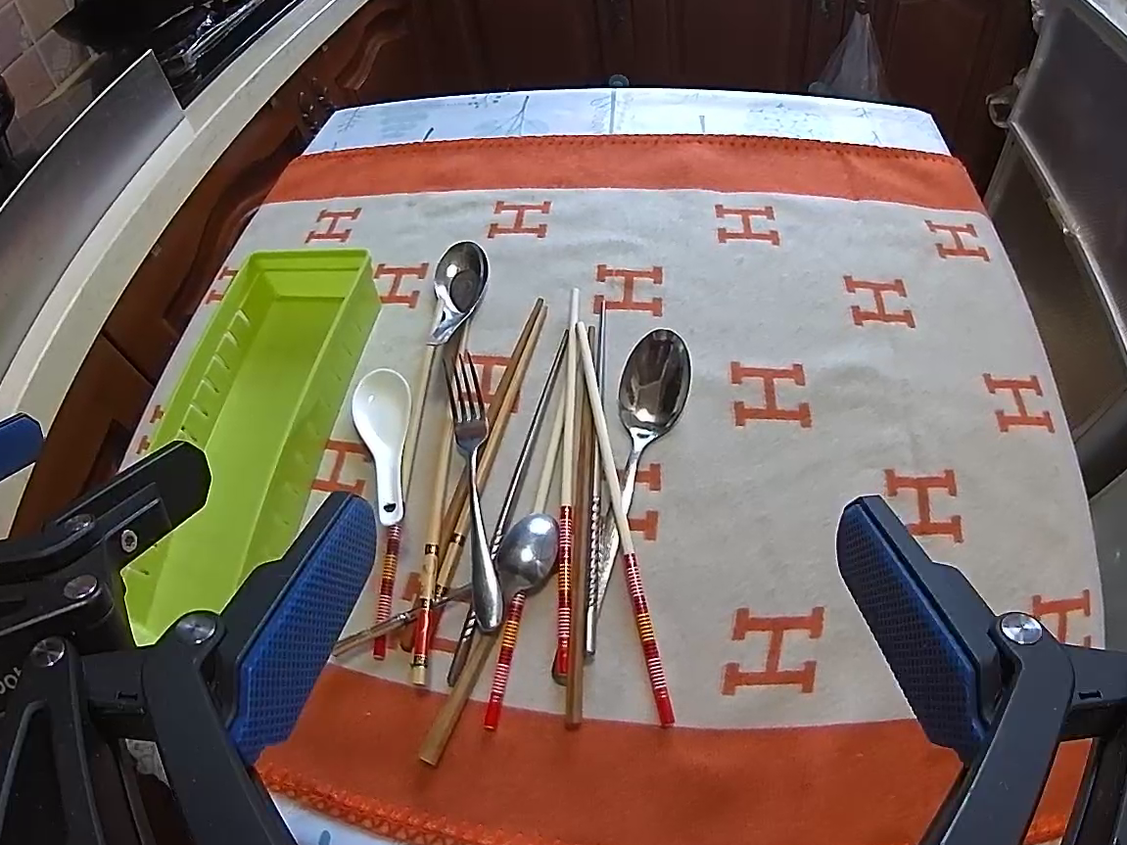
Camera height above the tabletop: 30.8 centimeters
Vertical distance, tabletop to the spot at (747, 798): 0.0 centimeters
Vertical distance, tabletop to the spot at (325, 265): 3.4 centimeters
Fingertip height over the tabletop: 18.3 centimeters
